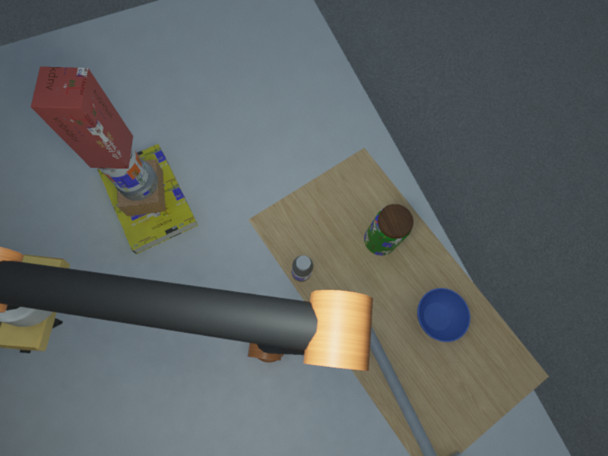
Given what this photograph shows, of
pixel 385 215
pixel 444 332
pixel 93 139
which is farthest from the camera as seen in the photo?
pixel 444 332

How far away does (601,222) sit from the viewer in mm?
2036

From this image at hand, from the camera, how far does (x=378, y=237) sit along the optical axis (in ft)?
2.88

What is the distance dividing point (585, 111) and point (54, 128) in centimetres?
253.1

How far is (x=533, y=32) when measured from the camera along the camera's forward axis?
2.38 metres

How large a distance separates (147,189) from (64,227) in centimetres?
25.8

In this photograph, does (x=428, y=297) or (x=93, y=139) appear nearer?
(x=93, y=139)

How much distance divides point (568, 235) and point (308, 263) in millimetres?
1709

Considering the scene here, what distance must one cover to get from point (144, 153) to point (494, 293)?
1.62m

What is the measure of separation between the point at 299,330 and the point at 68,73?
51.2 cm

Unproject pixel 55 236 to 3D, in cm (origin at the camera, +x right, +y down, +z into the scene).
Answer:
(-57.1, 2.0, 95.3)

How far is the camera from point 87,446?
827 mm

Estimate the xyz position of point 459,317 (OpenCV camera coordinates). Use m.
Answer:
(0.348, 0.200, 0.925)

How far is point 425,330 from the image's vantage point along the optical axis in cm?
88.7

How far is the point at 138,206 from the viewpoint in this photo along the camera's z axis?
0.90m

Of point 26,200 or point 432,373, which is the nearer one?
point 432,373

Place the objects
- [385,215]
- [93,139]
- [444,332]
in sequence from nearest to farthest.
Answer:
[93,139], [385,215], [444,332]

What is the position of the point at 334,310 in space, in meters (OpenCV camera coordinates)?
(0.026, 0.070, 0.353)

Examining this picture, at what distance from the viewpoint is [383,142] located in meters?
1.07

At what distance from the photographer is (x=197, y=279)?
939 millimetres

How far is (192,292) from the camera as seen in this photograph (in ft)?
1.26

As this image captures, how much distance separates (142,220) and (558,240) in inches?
75.23
